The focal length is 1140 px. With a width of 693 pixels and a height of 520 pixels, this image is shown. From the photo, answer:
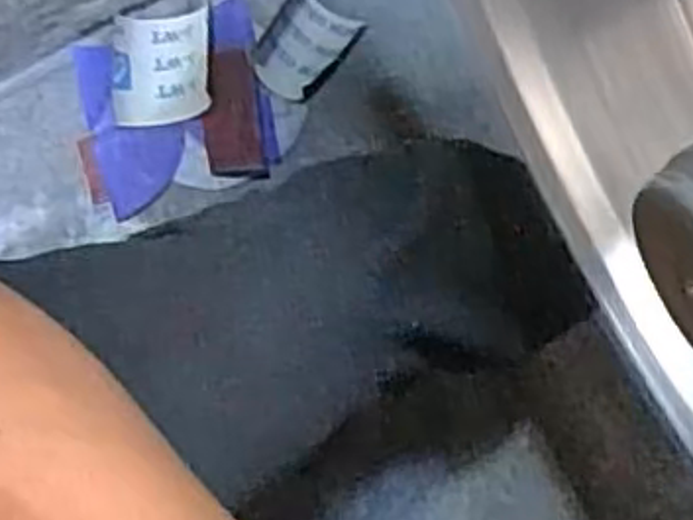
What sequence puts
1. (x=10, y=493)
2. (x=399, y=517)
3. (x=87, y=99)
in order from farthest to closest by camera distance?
1. (x=87, y=99)
2. (x=399, y=517)
3. (x=10, y=493)

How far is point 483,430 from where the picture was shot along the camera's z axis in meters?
0.82

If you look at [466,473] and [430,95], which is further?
[430,95]

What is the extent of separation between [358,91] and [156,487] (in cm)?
59.7

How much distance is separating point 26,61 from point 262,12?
0.623ft

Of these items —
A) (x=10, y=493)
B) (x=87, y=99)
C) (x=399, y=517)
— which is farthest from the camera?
(x=87, y=99)

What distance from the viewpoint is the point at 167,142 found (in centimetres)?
89.7

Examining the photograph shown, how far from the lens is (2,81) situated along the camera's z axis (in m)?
0.88

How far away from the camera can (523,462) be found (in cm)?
80.4

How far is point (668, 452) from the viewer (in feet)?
2.60

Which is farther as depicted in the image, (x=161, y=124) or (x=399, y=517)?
(x=161, y=124)

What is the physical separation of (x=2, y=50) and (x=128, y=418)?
1.866 feet

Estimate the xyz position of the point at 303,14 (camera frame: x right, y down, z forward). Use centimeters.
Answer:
(-3.4, -19.7, 91.2)

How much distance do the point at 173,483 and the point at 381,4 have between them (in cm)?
63.7

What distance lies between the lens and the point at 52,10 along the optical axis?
0.86 m

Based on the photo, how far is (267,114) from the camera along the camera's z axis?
2.938ft

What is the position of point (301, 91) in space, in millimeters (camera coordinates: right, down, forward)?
(-36, -134, 902)

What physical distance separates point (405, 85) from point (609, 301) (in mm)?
511

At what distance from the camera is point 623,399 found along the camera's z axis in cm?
79.9

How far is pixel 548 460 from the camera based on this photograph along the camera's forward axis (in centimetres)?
80.8

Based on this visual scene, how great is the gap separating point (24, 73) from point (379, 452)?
0.40 metres

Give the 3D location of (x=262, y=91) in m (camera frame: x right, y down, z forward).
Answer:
(-0.066, -0.133, 0.895)

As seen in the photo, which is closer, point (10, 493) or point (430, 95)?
point (10, 493)
